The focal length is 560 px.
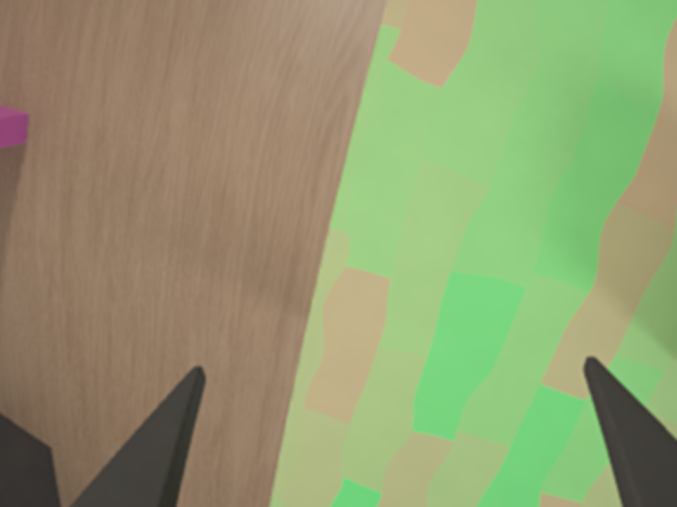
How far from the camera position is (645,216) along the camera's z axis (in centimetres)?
25.5

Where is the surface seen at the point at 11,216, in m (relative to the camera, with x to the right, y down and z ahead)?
(-0.929, -0.111, 1.400)

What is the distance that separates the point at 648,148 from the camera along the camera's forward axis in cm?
24.5

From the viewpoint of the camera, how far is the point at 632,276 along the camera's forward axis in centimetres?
26.6

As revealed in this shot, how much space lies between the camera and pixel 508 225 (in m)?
0.282

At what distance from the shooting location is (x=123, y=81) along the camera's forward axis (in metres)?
1.150

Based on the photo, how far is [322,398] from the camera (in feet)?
1.160

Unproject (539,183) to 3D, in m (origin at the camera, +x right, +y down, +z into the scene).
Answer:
(0.102, -0.036, 0.270)

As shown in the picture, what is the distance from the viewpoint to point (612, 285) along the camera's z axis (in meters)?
0.271

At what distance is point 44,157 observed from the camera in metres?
1.294

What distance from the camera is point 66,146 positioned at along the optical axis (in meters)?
1.258
